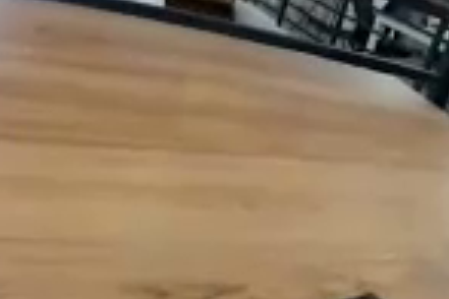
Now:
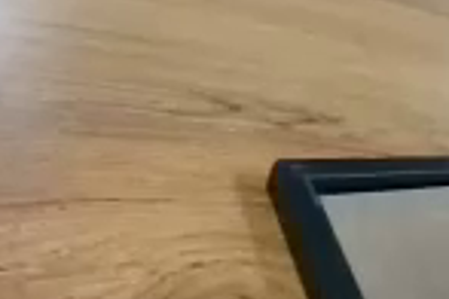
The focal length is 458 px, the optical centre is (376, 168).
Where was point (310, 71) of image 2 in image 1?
[210, 246]
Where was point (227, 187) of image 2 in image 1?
out of view
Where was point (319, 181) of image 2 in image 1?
out of view
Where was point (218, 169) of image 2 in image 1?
out of view
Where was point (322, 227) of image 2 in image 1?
out of view
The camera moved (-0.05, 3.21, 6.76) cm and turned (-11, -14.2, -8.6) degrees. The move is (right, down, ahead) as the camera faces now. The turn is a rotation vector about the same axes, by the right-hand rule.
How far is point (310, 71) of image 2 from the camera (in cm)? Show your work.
Match in image 1: (210, 246)
Lens distortion: too large to triangulate
Estimated depth ≈ 22.8 cm
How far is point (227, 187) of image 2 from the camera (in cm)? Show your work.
Match in image 1: out of view, so can't triangulate
Estimated depth ≈ 15.2 cm
